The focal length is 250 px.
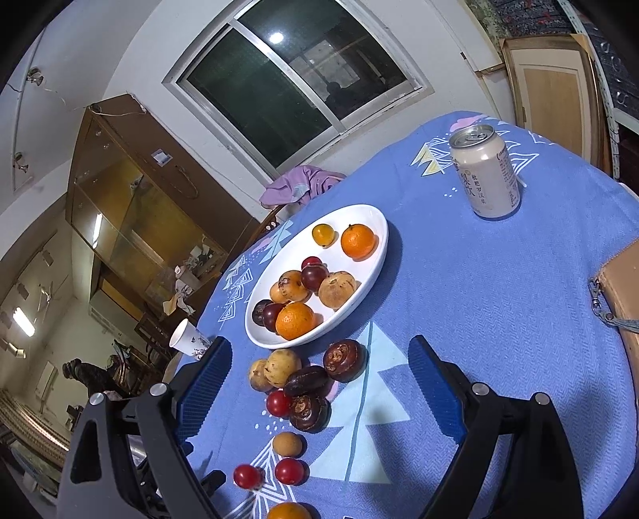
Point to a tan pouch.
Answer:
[623, 288]

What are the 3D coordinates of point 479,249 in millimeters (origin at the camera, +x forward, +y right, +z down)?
(213, 162, -23)

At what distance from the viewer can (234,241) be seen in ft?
4.641

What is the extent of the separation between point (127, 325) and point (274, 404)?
4.753 m

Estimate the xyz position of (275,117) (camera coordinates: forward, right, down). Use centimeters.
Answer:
(131.3, -28.7, -97.6)

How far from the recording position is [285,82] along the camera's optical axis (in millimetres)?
1139

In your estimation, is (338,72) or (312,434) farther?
(338,72)

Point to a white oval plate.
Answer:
(378, 236)

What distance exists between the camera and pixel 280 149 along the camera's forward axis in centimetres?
146.4

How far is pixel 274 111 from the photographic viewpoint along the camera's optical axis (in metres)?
1.283

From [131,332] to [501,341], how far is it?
16.203 ft

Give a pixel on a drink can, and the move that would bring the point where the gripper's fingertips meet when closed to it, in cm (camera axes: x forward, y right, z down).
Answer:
[485, 171], offset (5.2, 15.4, -13.2)

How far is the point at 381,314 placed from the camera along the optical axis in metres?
0.253

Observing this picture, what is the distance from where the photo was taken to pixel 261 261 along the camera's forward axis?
609mm

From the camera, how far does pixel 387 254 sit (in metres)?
0.309

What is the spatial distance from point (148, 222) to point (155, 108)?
79.4 centimetres

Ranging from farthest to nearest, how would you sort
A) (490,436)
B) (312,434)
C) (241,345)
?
(241,345) → (312,434) → (490,436)

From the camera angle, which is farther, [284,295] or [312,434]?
[284,295]

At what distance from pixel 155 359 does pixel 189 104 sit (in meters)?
2.155

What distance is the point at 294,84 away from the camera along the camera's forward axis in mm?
1148
